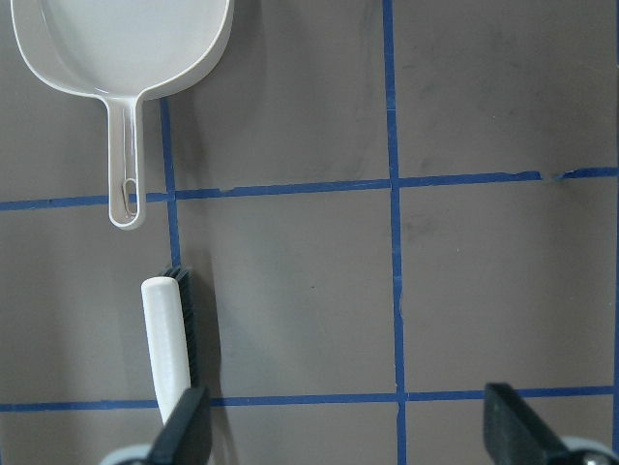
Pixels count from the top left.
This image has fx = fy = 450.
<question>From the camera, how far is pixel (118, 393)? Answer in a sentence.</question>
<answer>The range from the camera to pixel (118, 393) is 51.9 centimeters.</answer>
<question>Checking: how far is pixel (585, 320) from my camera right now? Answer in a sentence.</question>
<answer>Pixel (585, 320) sits 47.9 centimeters from the camera.</answer>
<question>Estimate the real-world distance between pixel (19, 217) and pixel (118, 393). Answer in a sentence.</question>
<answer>The distance of pixel (19, 217) from pixel (118, 393) is about 23.0 centimeters.</answer>
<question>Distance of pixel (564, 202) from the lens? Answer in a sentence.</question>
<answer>Pixel (564, 202) sits 46.8 centimeters from the camera.</answer>
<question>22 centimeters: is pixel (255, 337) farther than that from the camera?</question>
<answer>yes</answer>
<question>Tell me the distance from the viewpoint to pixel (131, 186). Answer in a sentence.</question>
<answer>The range from the camera to pixel (131, 186) is 48.8 centimeters.</answer>
